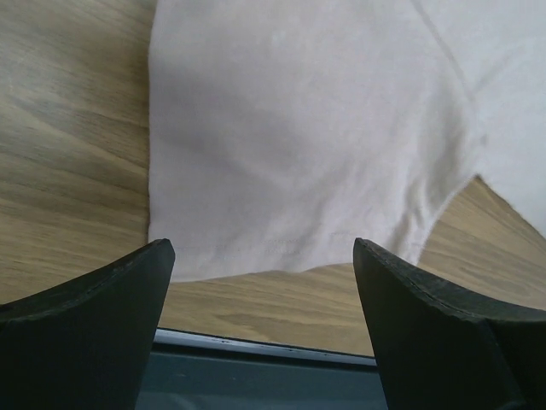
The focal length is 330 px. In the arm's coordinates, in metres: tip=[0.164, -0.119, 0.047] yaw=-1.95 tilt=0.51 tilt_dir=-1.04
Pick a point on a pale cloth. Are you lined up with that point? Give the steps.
Pale cloth: pixel (317, 124)
Where the gripper would land: (241, 208)
Offset right in the picture ≈ 0.042 m
Offset up in the picture ≈ 0.043 m
Picture right, in the arm's axes = (cos(yaw), sin(yaw)) = (cos(-1.95), sin(-1.95)) = (-0.370, -0.929)
Picture up, in the arm's axes = (-sin(yaw), cos(yaw)) = (0.929, -0.370)
Move = offset right × picture right + offset up × picture up = 0.042 × (-0.370, -0.929) + 0.043 × (0.929, -0.370) = (0.024, -0.055) m
Goal = tip + move = (0.164, -0.119) + (0.024, -0.055) = (0.188, -0.174) m
Length of the move = √(0.024² + (-0.055)²) = 0.060 m
Lined up (within 0.02 m)? 0.060 ≥ 0.02, so no
